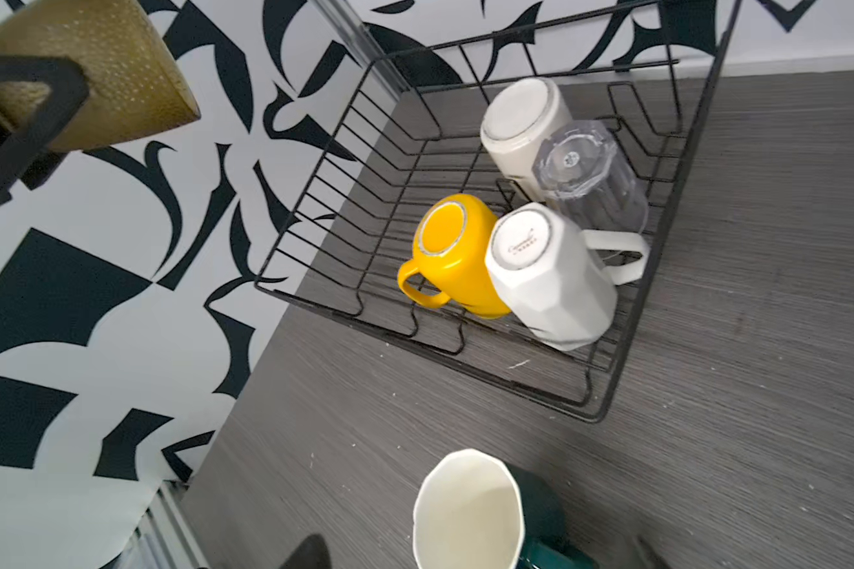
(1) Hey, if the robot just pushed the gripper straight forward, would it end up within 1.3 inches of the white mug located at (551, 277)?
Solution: no
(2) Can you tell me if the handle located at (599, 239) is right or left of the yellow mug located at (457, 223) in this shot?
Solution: right
